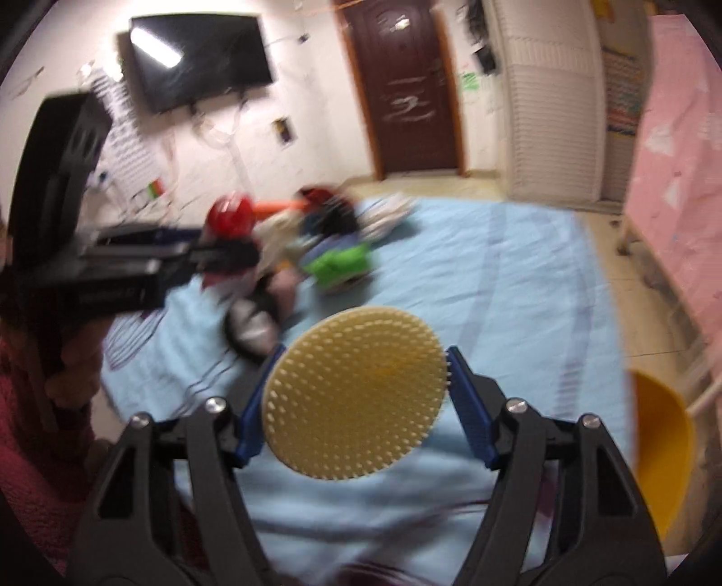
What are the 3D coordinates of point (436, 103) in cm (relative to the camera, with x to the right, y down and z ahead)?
(61.5, -158.4, 199.6)

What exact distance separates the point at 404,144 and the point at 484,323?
8.336ft

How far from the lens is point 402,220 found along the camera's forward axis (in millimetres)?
296

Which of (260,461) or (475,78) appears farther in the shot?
(475,78)

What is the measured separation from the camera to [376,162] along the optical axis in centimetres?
247.6

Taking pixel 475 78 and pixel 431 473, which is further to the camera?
pixel 475 78

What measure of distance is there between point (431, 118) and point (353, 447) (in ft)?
8.516

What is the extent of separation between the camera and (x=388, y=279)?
0.246 metres

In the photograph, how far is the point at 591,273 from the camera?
18.8cm

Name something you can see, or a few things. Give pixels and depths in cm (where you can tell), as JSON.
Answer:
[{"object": "yellow bin", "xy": [661, 451]}, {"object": "red bag", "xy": [228, 217], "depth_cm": 14.1}, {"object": "round cream spiky scrubber disc", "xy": [354, 392], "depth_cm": 9.1}]

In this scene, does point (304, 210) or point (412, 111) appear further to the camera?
point (412, 111)

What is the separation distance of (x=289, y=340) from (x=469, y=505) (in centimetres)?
17.2

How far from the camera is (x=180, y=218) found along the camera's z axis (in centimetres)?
100.8

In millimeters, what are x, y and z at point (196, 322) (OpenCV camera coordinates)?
(-179, 40, 253)

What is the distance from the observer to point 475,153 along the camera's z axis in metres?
2.170

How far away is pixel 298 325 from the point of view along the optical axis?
0.222 metres

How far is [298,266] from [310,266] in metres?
0.053

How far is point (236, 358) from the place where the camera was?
0.677 feet
